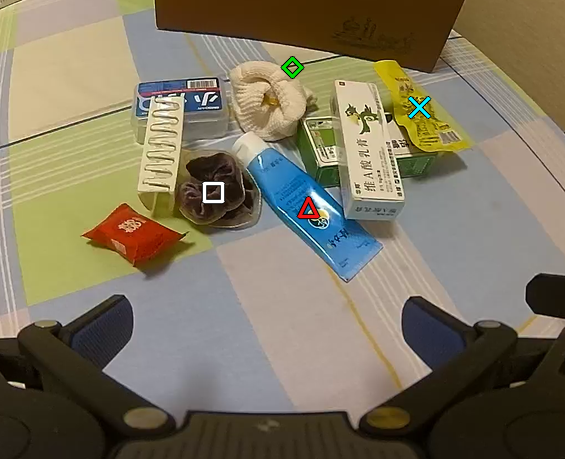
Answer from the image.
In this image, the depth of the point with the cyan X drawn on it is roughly 0.344 meters.
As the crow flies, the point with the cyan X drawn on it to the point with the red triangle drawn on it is 0.139 meters.
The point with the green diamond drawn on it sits 0.428 meters from the camera.
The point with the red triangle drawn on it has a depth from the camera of 0.321 meters.
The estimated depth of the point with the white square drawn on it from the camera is 0.294 meters.
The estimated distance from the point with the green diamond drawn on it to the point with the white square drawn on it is 0.210 meters.
